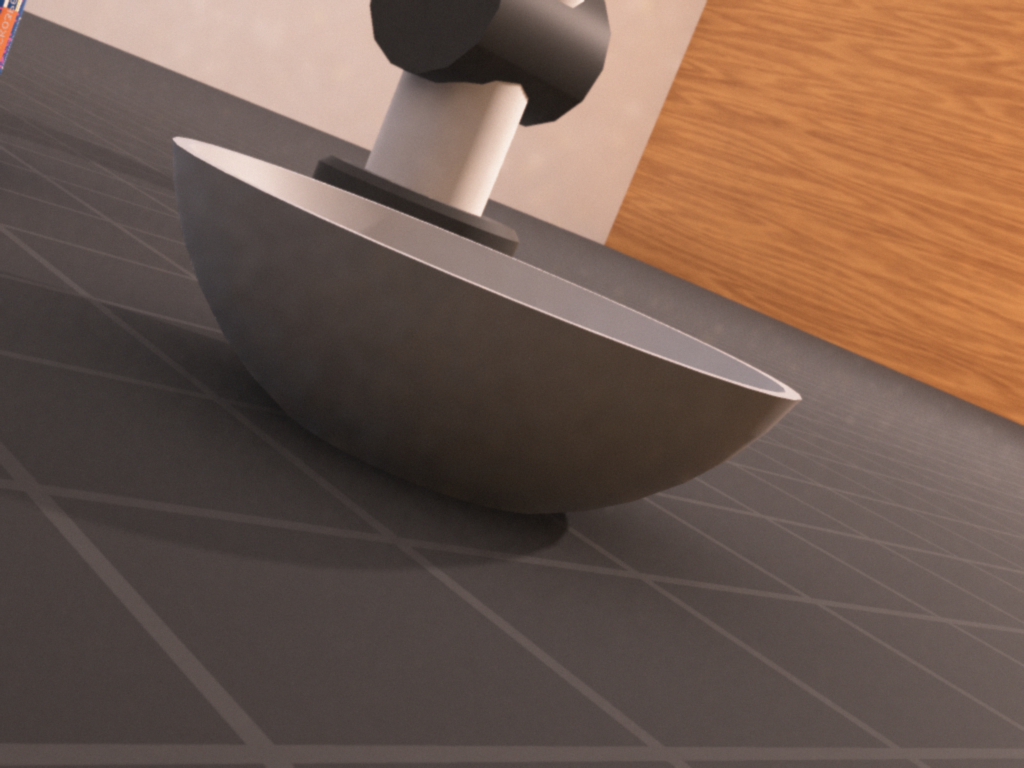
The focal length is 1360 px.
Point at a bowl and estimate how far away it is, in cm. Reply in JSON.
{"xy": [454, 349], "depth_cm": 19.5}
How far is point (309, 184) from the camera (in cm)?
28.5
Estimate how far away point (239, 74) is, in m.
3.60
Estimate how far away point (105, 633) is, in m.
0.12
